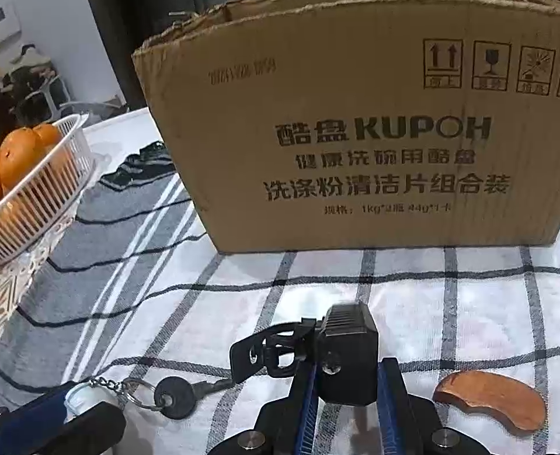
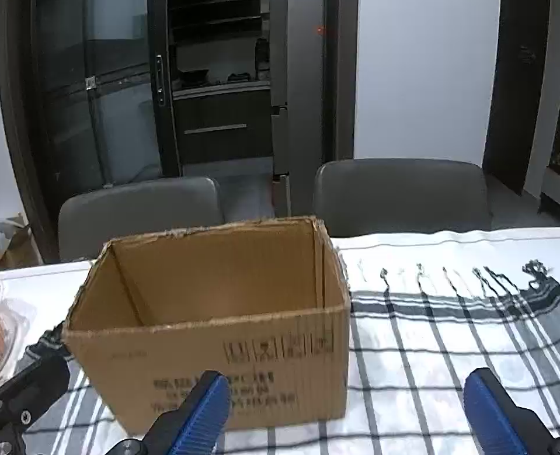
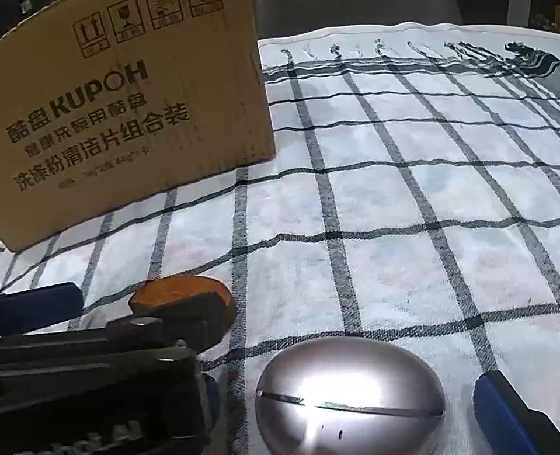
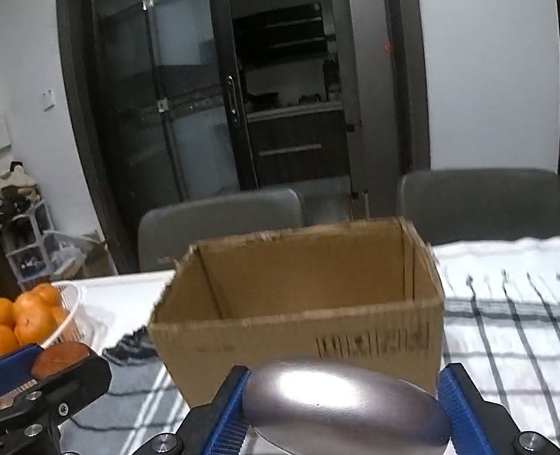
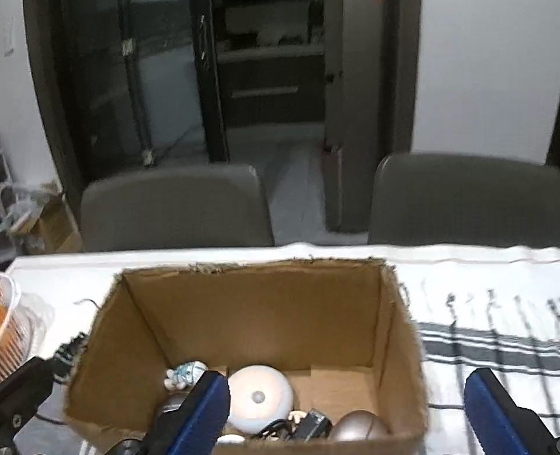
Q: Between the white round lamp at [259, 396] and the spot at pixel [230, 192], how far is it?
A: Roughly 33.6 cm
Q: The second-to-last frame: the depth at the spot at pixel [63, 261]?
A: Roughly 159.4 cm
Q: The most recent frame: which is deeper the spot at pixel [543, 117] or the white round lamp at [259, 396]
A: The spot at pixel [543, 117]
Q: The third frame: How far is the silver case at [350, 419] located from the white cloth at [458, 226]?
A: Roughly 12.1 cm
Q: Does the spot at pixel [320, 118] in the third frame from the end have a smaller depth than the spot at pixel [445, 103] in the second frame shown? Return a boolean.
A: True
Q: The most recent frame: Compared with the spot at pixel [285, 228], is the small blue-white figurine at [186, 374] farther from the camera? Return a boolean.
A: False
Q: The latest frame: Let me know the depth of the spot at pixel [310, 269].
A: Roughly 28.1 cm
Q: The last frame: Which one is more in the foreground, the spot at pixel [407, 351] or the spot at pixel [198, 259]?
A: The spot at pixel [407, 351]
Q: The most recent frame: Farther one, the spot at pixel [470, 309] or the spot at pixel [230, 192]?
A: The spot at pixel [230, 192]
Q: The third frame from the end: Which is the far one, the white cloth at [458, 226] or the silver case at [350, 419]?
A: The white cloth
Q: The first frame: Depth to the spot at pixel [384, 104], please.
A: Roughly 15.1 cm
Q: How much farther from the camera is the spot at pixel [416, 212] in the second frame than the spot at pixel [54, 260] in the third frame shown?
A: 44.3 cm
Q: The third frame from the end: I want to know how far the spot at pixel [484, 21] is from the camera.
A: Roughly 223.3 cm
